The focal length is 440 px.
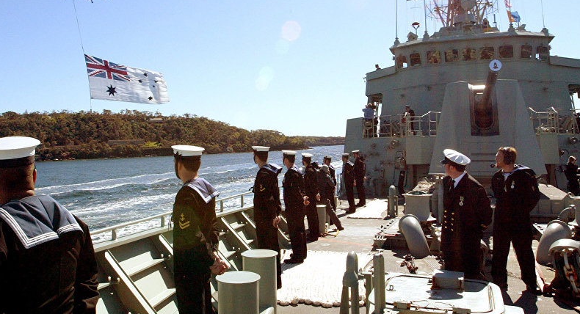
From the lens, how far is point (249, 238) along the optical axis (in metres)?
5.75

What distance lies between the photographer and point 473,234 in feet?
11.9

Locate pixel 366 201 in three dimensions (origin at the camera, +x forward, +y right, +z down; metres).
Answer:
(11.65, 2.06, 1.19)

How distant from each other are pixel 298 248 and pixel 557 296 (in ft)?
9.01

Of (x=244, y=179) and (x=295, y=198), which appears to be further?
(x=244, y=179)

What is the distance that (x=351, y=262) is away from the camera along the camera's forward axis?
297 centimetres

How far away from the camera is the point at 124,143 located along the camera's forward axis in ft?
253

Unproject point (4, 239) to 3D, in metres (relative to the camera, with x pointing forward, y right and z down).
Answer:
(1.46, -0.91, 0.26)

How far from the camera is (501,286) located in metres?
4.01

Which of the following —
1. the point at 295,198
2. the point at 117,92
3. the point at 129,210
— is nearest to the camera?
the point at 295,198

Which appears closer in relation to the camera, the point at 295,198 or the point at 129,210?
the point at 295,198

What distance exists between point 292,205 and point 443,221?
2.01m

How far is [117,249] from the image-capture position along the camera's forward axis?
136 inches

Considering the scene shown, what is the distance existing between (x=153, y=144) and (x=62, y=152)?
14432mm

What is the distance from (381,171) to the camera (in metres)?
12.7

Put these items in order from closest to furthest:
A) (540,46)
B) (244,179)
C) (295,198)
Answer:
(295,198) → (540,46) → (244,179)

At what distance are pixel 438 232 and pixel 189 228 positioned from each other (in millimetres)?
3956

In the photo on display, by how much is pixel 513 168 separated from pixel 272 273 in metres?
2.47

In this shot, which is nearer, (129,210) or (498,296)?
(498,296)

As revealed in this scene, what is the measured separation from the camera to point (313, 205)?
6.73 m

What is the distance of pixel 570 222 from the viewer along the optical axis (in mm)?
5769

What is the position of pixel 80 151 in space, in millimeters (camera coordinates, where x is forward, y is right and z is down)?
(76376, -35423, -984)

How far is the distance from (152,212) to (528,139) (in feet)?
41.5
